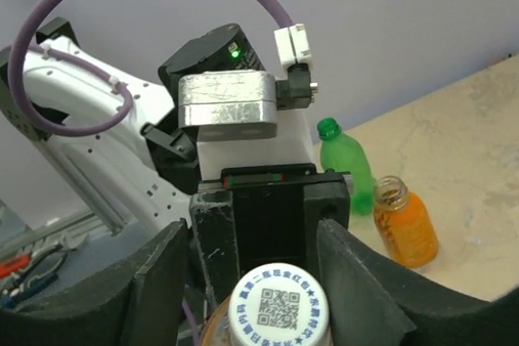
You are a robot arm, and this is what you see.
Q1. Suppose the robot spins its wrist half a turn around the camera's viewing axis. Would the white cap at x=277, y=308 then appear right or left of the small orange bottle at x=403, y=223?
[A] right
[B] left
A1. A

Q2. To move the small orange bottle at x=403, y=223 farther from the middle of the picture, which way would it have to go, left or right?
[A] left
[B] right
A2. B

